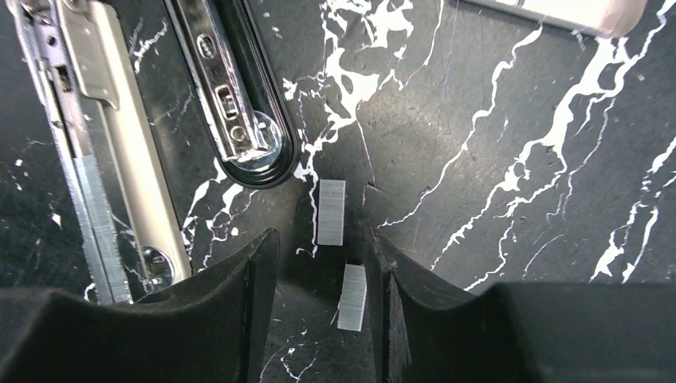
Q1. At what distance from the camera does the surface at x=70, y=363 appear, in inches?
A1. 1.5 in

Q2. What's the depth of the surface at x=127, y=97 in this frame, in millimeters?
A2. 165 mm

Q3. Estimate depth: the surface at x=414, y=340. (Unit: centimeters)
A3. 6.0 cm

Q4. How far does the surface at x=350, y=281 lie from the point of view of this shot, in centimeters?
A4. 18.3 cm

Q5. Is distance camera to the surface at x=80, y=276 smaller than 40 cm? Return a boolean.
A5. true

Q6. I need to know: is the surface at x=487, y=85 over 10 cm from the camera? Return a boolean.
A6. true

